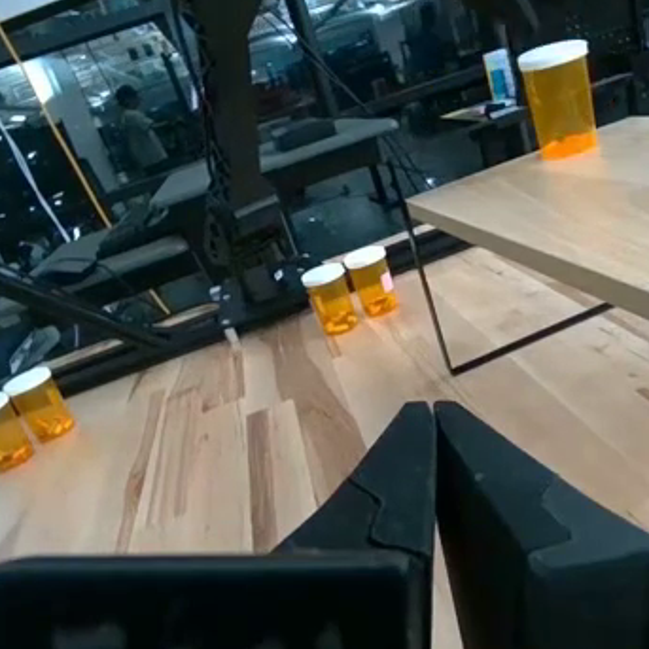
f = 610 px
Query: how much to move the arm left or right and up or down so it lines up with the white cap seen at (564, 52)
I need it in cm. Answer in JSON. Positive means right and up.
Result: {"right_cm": 10.9, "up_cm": 7.9}
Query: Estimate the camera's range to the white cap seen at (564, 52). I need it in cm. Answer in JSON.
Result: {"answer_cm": 39.8}
